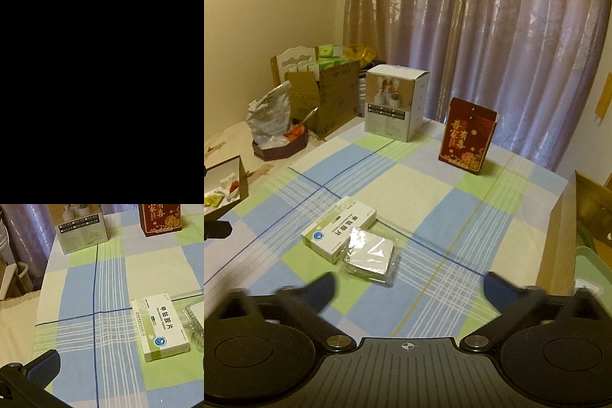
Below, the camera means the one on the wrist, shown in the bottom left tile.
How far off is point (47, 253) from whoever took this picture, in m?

Roughly 1.663 m from the viewpoint.

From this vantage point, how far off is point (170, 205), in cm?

49.5 cm from the camera.

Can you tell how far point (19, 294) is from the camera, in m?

1.340 m, roughly.

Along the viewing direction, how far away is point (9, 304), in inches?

It's about 37.7 in away.

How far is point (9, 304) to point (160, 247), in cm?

I'd say 73.7 cm.

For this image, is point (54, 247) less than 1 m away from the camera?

yep

